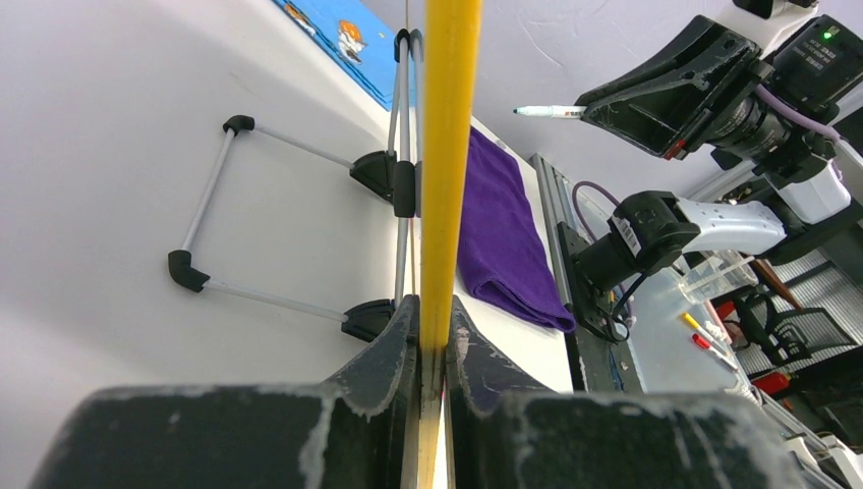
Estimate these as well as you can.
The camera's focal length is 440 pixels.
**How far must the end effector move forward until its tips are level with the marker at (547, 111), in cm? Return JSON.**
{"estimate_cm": 21.6}

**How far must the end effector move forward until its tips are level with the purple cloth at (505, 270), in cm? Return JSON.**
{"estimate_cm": 17.5}

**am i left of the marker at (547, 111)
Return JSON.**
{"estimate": true}

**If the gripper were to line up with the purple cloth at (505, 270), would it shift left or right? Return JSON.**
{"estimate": "right"}

